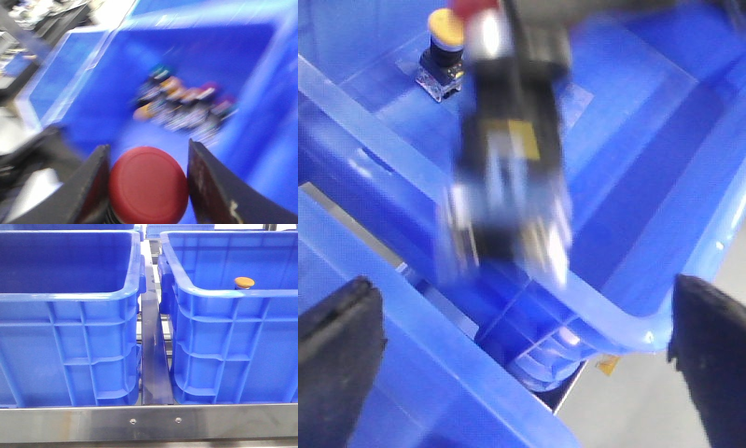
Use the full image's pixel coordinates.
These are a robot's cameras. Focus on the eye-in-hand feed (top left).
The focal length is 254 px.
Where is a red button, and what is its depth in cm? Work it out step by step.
Position in the image: (148, 184)
Edges: (108, 185), (187, 185)
Size in the image = 187 - 108 = 79 px
Actual size ≈ 3.4 cm
Distance from the camera = focal length · actual size / size in the image = 254 · 3.4 / 79 = 10.9 cm
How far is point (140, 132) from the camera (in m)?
0.53
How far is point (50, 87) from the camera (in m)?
0.72
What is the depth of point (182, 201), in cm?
10.7
